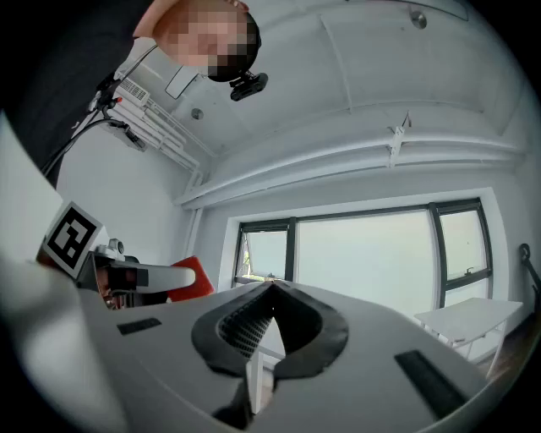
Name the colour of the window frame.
Dark grey or black
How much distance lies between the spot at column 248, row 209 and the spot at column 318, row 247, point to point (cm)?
99 cm
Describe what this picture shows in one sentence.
A fisheye view from a gripper with dark, ridged fingers shows a pale room with a wide window, pipes near the ceiling, a light-coloured table on the right, and a person with a blurred face leaning in at the upper left beside a second device bearing a black-and-white square marker.
